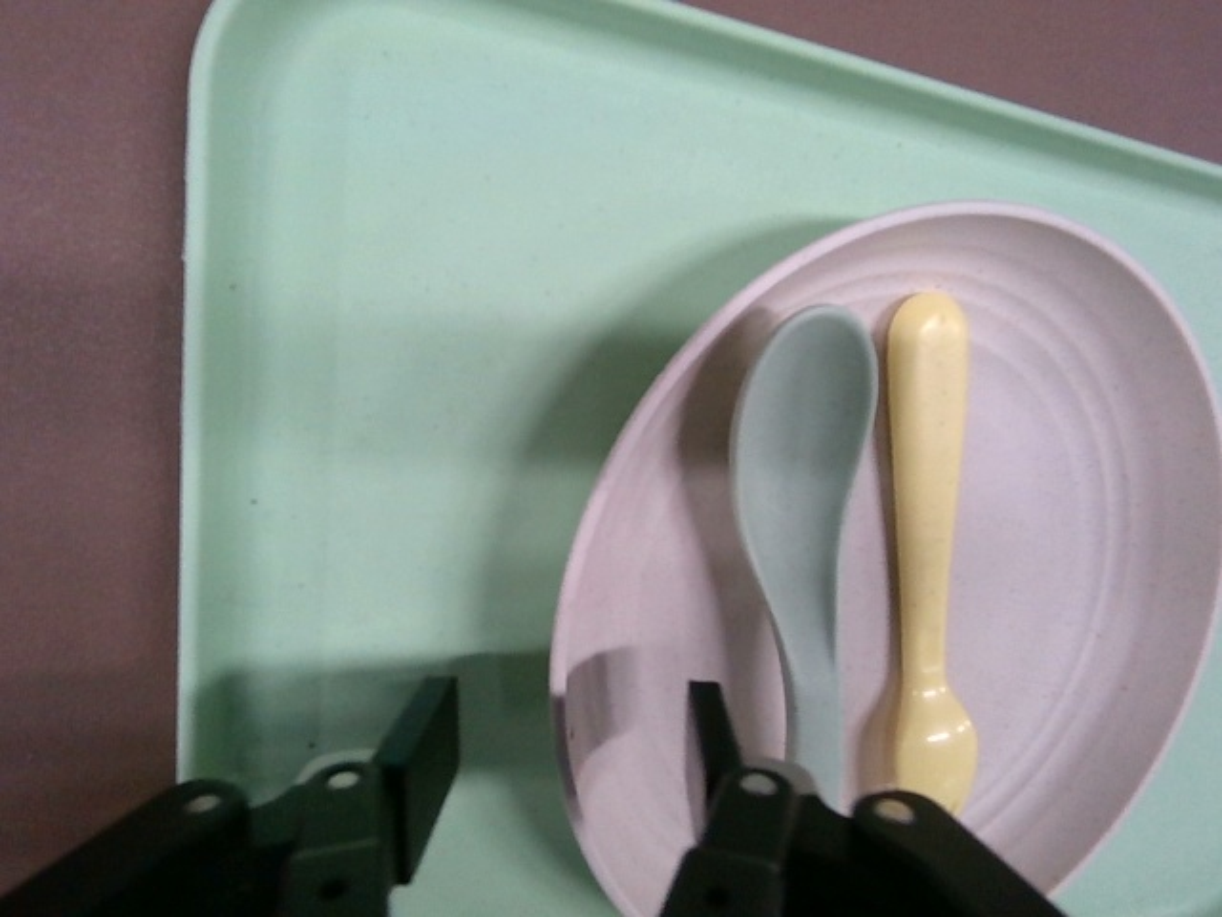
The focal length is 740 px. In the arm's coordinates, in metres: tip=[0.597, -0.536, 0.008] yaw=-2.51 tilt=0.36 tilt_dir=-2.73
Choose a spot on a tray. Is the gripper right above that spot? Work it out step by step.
Tray: at (468, 214)
Spot straight below the gripper: (570, 746)
Gap right in the image ≈ -0.014 m
Gap up in the image ≈ 0.114 m
Image right, in the arm's axes = (cos(yaw), sin(yaw)) = (cos(-2.51), sin(-2.51)) = (-0.807, -0.590)
Image up, in the arm's axes = (-sin(yaw), cos(yaw)) = (0.590, -0.807)
Move = gap right × image right + gap up × image up = -0.014 × (-0.807, -0.590) + 0.114 × (0.590, -0.807) = (0.079, -0.084) m
New position = tip + move = (0.597, -0.536) + (0.079, -0.084) = (0.676, -0.620) m
Length of the move = √(0.079² + (-0.084)²) = 0.115 m
Lined up (within 0.02 m)? 0.115 ≥ 0.02, so no
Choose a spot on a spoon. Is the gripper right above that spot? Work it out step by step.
Spoon: at (804, 419)
Spot straight below the gripper: (570, 746)
Gap right in the image ≈ 0.050 m
Gap up in the image ≈ 0.071 m
Image right, in the arm's axes = (cos(yaw), sin(yaw)) = (cos(-2.51), sin(-2.51)) = (-0.807, -0.590)
Image up, in the arm's axes = (-sin(yaw), cos(yaw)) = (0.590, -0.807)
Move = gap right × image right + gap up × image up = 0.050 × (-0.807, -0.590) + 0.071 × (0.590, -0.807) = (0.002, -0.087) m
New position = tip + move = (0.597, -0.536) + (0.002, -0.087) = (0.599, -0.623) m
Length of the move = √(0.002² + (-0.087)²) = 0.087 m
Lined up (within 0.02 m)? 0.087 ≥ 0.02, so no
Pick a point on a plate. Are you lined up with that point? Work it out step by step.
Plate: at (1083, 591)
Spot straight below the gripper: (570, 746)
Gap right in the image ≈ 0.154 m
Gap up in the image ≈ 0.015 m
Image right, in the arm's axes = (cos(yaw), sin(yaw)) = (cos(-2.51), sin(-2.51)) = (-0.807, -0.590)
Image up, in the arm's axes = (-sin(yaw), cos(yaw)) = (0.590, -0.807)
Move = gap right × image right + gap up × image up = 0.154 × (-0.807, -0.590) + 0.015 × (0.590, -0.807) = (-0.115, -0.103) m
New position = tip + move = (0.597, -0.536) + (-0.115, -0.103) = (0.482, -0.639) m
Length of the move = √((-0.115)² + (-0.103)²) = 0.154 m
Lined up (within 0.02 m)? 0.154 ≥ 0.02, so no
